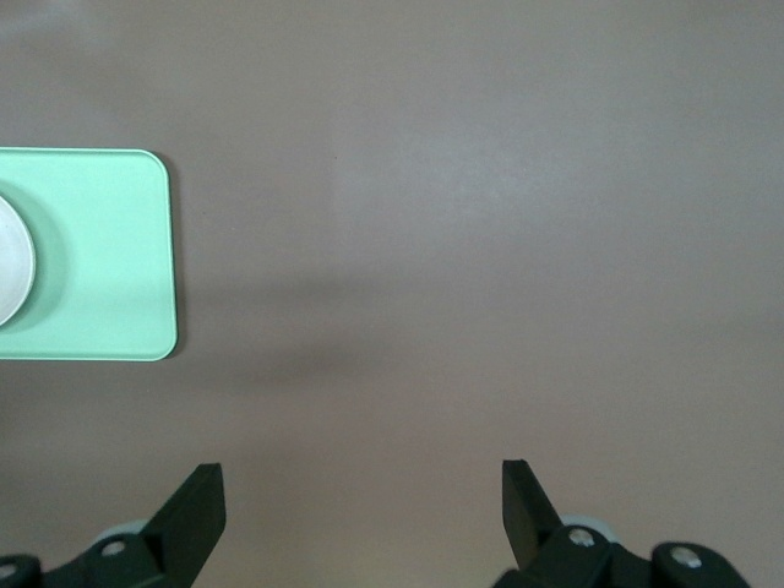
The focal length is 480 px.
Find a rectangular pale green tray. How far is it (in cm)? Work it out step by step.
Location: (93, 207)
Endpoints: (88, 150), (88, 359)
Span in pixels = 359 − 150 = 209 px
Actual span ≈ 26.8 cm
Distance = focal length × actual span / span in pixels = 480 × 26.8 / 209 = 61.6 cm
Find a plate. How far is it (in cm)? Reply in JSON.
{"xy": [17, 254], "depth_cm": 59.5}
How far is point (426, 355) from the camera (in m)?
0.620
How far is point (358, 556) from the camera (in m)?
0.665
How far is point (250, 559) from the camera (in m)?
0.666
